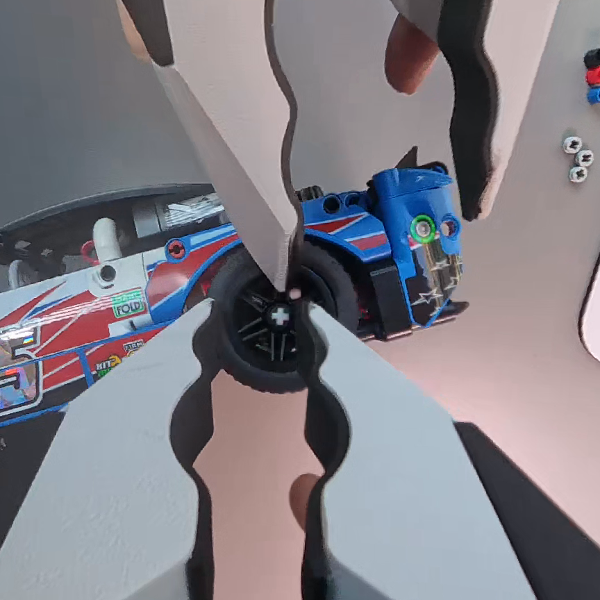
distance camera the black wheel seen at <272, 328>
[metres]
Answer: 0.148 m
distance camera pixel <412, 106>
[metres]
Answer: 0.274 m
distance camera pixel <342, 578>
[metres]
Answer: 0.067 m
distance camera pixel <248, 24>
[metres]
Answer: 0.108 m
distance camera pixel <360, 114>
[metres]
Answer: 0.271 m
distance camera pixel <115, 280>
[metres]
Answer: 0.168 m
